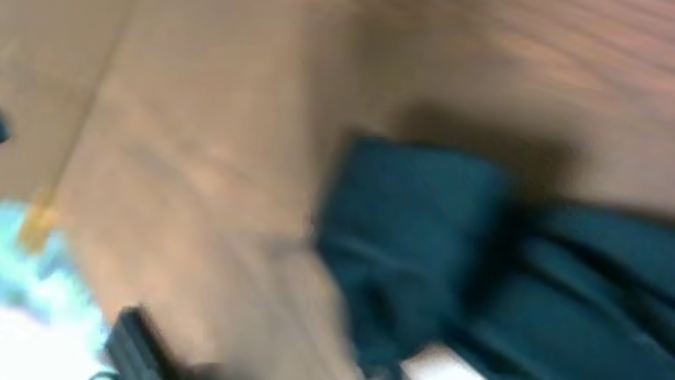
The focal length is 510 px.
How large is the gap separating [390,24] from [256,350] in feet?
0.983

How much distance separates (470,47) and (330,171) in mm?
144

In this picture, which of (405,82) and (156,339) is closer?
(405,82)

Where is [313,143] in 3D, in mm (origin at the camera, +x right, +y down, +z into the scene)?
(-23, -40, 454)

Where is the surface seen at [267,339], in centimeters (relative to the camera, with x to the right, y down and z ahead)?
(-6.1, 13.0, 43.1)

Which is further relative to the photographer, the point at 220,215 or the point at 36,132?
the point at 36,132

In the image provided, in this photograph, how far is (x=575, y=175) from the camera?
31.1 centimetres

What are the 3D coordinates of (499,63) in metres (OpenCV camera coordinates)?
(0.110, -0.085, 0.361)

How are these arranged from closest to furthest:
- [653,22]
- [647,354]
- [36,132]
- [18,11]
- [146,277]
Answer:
[647,354]
[653,22]
[146,277]
[18,11]
[36,132]

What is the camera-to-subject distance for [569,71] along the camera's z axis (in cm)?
32.9

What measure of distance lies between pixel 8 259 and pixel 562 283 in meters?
0.878

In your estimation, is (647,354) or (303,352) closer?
(647,354)

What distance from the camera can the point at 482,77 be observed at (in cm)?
36.6

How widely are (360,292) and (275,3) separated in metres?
0.343

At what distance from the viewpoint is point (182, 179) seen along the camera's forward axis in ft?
1.887

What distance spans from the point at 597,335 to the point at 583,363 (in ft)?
0.054

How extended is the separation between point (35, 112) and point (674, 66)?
799 mm

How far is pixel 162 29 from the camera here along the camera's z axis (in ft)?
2.279

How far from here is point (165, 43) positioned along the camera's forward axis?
68.3 centimetres

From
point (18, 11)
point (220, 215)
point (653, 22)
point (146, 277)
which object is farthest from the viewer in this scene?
point (18, 11)

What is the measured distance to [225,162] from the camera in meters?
0.532

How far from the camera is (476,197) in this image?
11.20 inches

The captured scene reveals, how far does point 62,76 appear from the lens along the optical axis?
2.485ft
